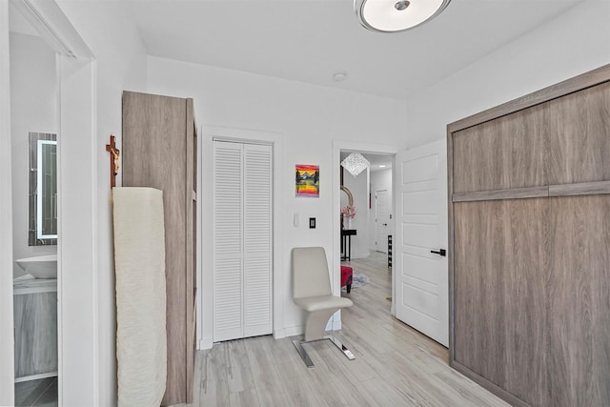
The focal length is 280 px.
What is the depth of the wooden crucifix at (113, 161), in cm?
151.2
